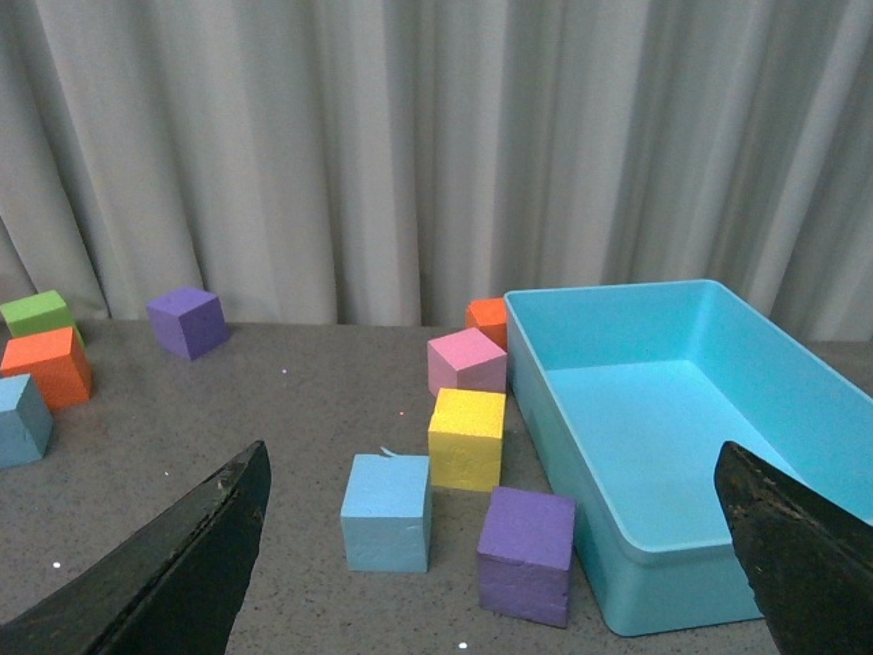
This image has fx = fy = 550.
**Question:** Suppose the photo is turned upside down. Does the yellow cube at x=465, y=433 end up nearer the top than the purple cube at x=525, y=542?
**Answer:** no

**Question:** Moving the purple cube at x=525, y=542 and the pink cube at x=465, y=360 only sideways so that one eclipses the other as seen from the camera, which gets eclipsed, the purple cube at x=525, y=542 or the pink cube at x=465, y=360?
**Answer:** the pink cube

